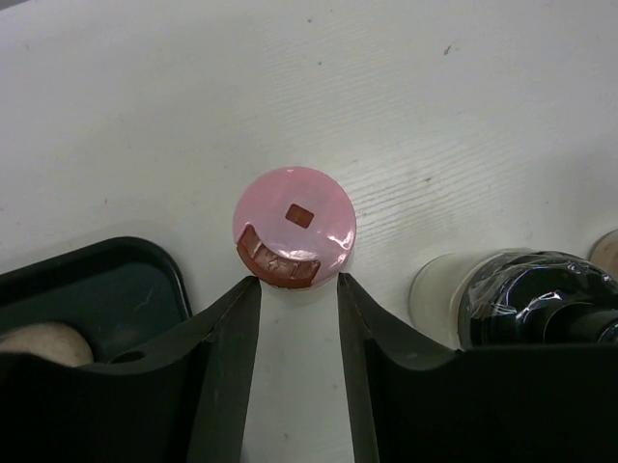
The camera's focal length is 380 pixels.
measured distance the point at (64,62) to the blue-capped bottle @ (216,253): not in view
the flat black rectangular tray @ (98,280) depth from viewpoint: 253 mm
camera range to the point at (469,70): 255 mm
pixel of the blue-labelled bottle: not in the image
